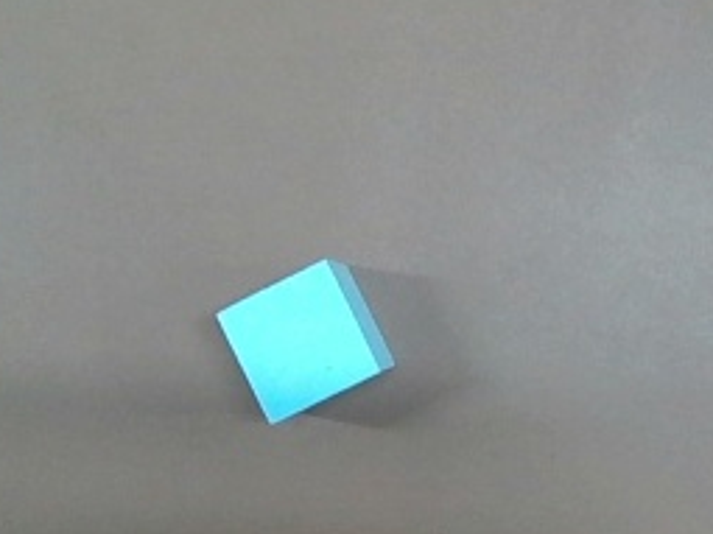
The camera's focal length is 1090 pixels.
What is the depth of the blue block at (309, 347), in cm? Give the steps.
True size: about 5.9 cm
Endpoints: (277, 282), (333, 395)
Size in the image = sqrt((333 - 277)^2 + (395 - 282)^2) = 126 px
Depth = focal length * true size / size in the image = 1090 * 5.9 / 126 = 51.0 cm
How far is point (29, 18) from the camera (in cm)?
56.2
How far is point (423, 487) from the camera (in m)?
0.57
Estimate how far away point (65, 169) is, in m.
0.57
